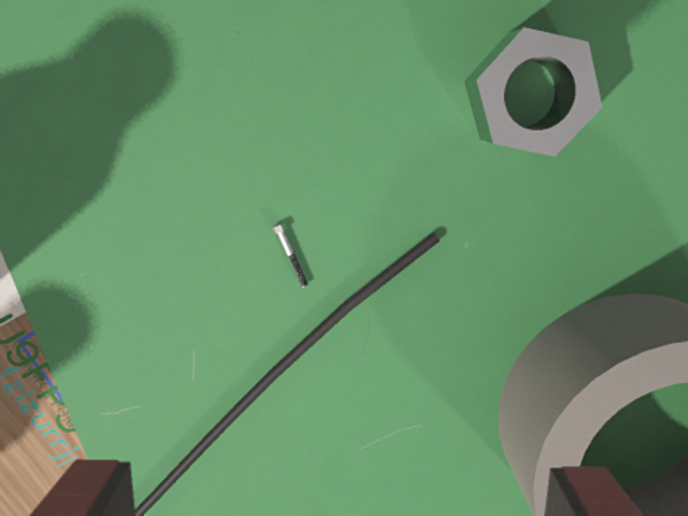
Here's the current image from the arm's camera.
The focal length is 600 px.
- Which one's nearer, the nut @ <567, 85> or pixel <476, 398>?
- the nut @ <567, 85>
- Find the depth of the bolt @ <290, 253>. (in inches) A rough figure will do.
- roughly 9in
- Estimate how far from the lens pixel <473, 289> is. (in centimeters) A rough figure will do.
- roughly 24cm
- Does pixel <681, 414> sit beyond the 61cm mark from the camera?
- no
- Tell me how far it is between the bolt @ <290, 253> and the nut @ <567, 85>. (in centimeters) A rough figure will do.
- roughly 12cm
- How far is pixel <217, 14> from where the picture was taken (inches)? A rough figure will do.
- roughly 8in
